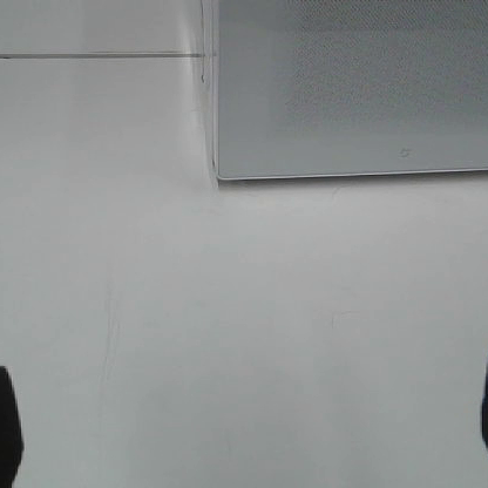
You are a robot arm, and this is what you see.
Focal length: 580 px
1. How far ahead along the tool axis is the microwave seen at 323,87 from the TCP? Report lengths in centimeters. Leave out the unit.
38.5
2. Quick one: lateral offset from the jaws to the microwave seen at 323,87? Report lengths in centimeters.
right 6.1
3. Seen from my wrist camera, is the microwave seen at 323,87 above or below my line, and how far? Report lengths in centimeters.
up 3.3
